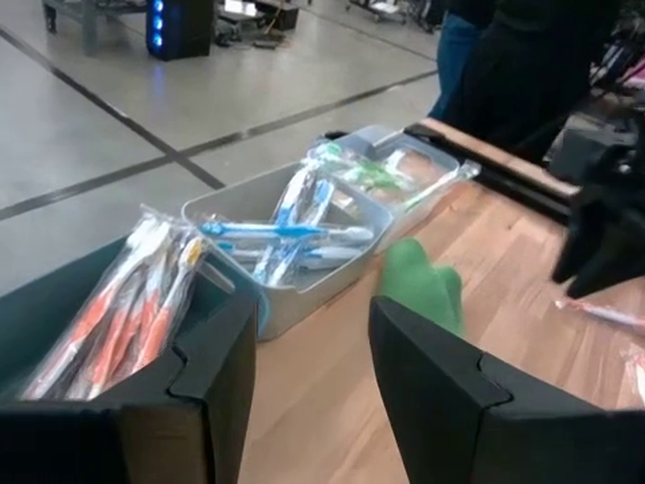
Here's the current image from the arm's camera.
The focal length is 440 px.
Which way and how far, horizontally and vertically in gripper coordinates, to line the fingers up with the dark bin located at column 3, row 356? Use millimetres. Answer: left 204 millimetres, down 123 millimetres
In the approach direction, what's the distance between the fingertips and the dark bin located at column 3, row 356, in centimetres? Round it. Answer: around 16 centimetres
